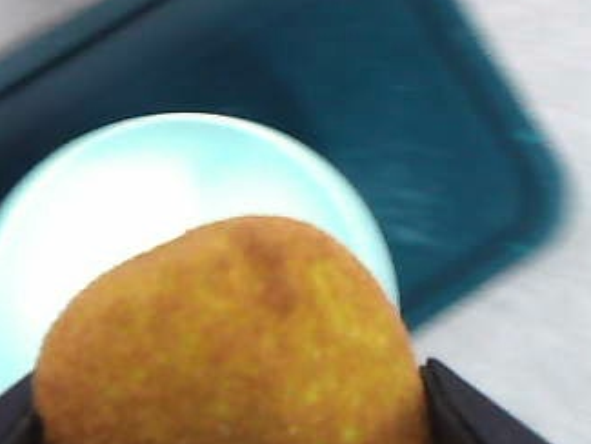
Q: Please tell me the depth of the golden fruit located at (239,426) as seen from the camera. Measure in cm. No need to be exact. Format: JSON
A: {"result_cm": 10}
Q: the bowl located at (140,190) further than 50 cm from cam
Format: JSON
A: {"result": false}
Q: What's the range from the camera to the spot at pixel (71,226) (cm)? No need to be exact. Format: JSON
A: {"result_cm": 26}
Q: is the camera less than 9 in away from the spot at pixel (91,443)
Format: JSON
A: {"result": true}
